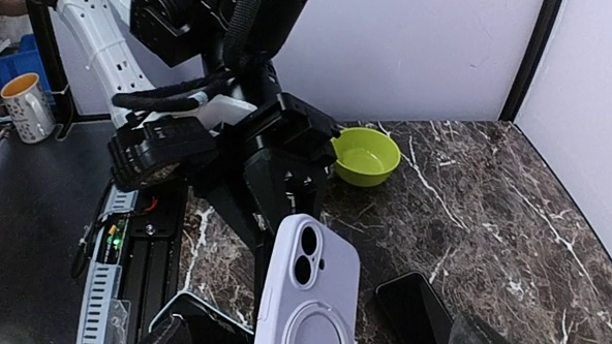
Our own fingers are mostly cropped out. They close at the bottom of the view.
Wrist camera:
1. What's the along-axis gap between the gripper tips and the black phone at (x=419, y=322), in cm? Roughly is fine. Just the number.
20
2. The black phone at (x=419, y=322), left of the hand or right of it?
right
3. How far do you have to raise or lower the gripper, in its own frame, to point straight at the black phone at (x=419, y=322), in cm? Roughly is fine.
down 26
